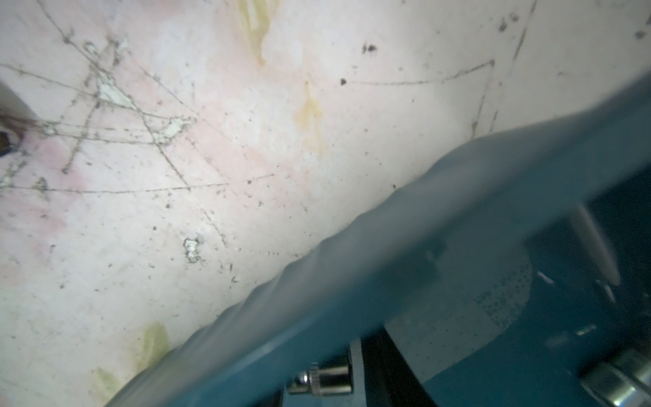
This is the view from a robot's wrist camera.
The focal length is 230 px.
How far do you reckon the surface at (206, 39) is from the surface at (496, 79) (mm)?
106 millimetres

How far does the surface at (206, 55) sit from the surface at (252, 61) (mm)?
17 millimetres

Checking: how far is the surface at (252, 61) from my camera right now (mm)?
84 millimetres

